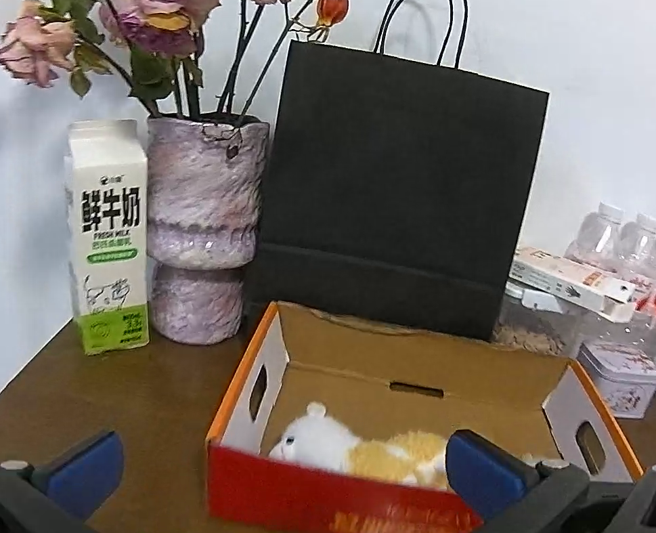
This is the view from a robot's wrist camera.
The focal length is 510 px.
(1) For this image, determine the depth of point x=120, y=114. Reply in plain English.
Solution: The distance between the lens and point x=120, y=114 is 21.9 inches.
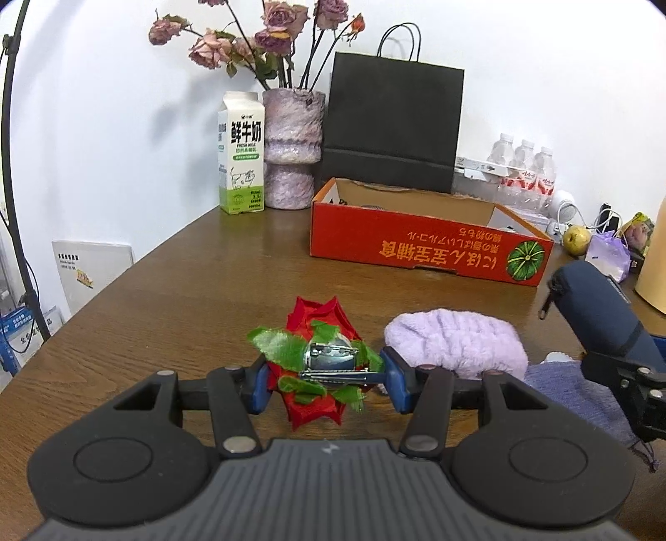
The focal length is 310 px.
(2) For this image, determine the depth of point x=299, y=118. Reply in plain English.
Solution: The distance between the lens and point x=299, y=118 is 20.1 inches.
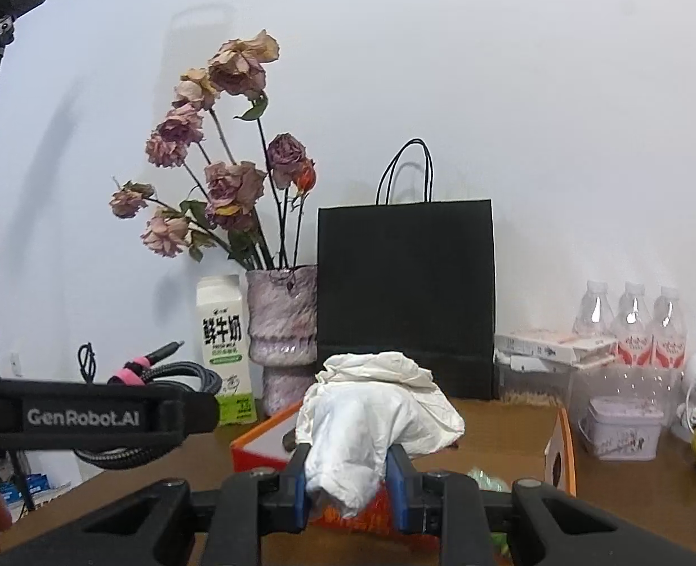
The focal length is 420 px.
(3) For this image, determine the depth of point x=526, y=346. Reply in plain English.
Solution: The distance between the lens and point x=526, y=346 is 19.6 inches.
